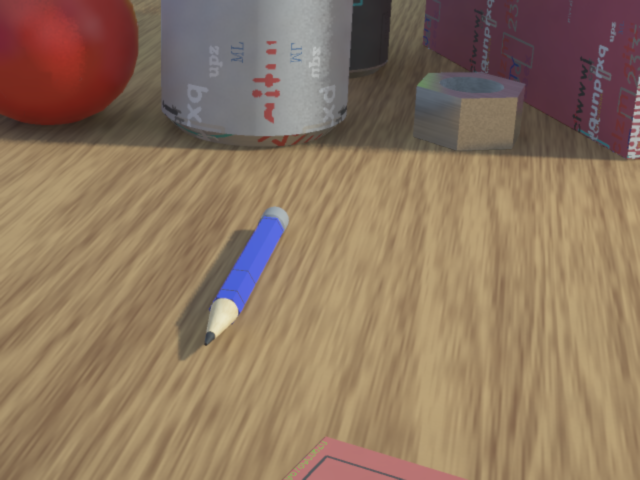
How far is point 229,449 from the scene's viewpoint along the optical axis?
25.2cm

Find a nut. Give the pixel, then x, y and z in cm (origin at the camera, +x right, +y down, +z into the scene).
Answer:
(468, 111), at (5.5, -4.8, 44.9)

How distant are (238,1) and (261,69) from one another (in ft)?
0.083

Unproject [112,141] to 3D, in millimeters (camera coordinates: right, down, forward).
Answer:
(-76, -36, 446)

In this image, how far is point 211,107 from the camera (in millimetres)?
439

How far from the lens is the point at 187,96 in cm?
44.3

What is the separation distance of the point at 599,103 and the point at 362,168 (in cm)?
10.4

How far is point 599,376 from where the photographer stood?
29.0cm

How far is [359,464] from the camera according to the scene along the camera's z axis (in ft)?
0.643

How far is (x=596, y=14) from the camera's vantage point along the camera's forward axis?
0.464 m

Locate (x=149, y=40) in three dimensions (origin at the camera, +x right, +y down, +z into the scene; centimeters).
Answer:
(-8.5, -9.9, 60.3)

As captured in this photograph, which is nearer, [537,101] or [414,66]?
[537,101]

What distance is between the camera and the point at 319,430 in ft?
0.857

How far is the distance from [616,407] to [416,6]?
1.564 feet

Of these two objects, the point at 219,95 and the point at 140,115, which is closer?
the point at 219,95

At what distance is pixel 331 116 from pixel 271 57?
0.121 feet

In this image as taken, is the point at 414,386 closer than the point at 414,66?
Yes

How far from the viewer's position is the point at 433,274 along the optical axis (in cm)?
34.4
